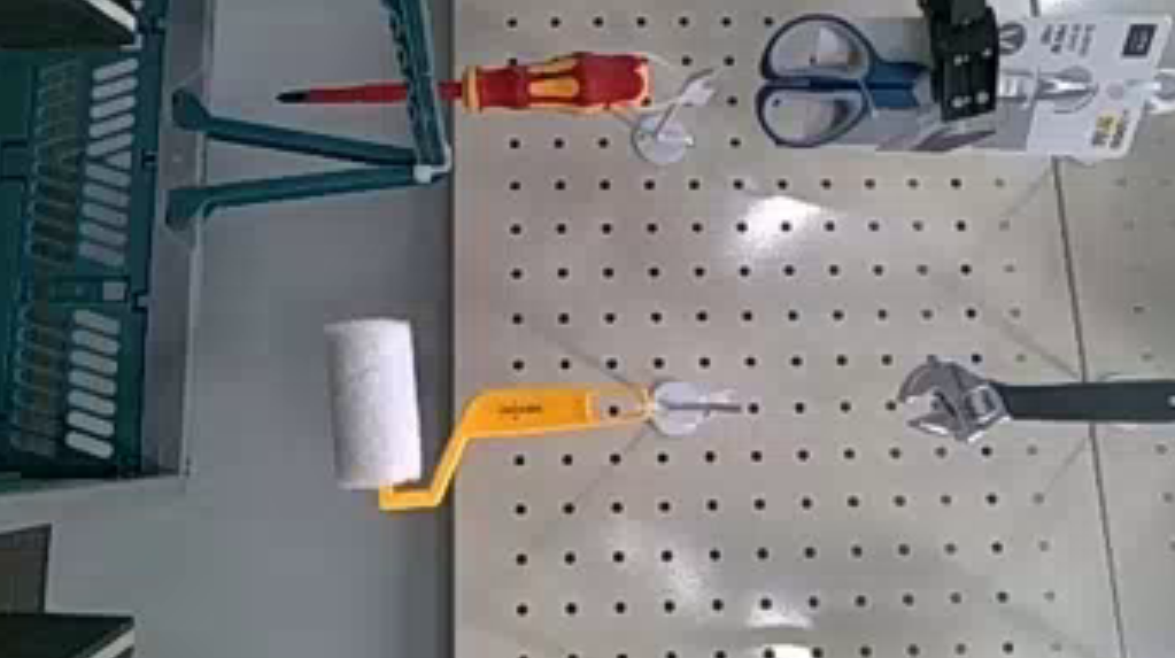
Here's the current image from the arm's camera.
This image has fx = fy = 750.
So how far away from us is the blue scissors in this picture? around 0.409m
